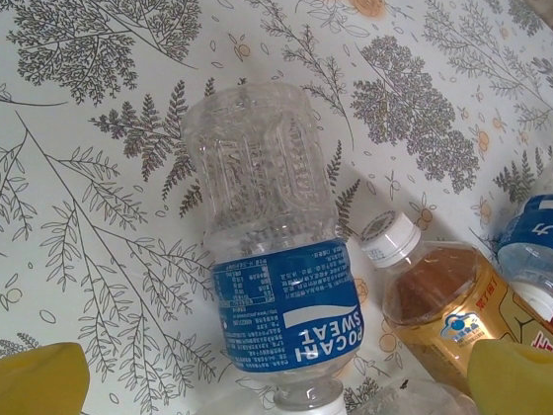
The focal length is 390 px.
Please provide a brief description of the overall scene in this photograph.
Several plastic bottles lie on a white surface decorated with a printed pattern of plants and leaves. A clear bottle labelled Pocari Sweat lies near the centre, with a bottle of amber appearance to its right. Another bottle is partly visible at the right edge.
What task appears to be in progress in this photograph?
Picking up plastic bottles
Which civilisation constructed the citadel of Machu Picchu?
The Inca civilisation constructed Machu Picchu.
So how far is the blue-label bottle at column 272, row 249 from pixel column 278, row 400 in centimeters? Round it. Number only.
7
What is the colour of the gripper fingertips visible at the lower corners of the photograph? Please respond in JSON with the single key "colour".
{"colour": "yellow"}
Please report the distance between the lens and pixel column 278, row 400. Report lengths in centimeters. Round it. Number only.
17
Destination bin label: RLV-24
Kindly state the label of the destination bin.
RLV-24
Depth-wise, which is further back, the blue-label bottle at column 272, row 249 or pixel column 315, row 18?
pixel column 315, row 18
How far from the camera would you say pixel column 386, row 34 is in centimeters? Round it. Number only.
29
